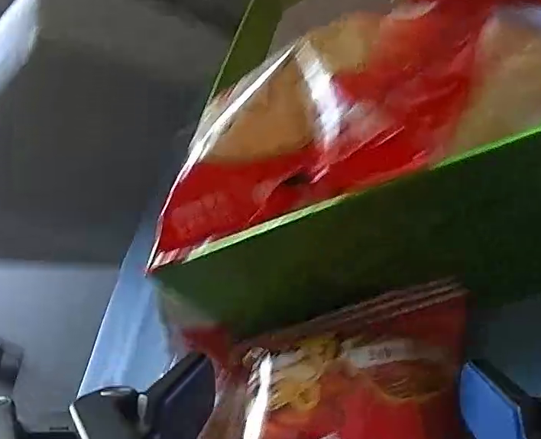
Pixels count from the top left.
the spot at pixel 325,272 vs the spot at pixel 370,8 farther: the spot at pixel 370,8
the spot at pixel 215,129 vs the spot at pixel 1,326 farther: the spot at pixel 1,326
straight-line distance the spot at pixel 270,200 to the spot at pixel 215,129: 3.1 cm
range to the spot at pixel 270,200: 16.4 cm
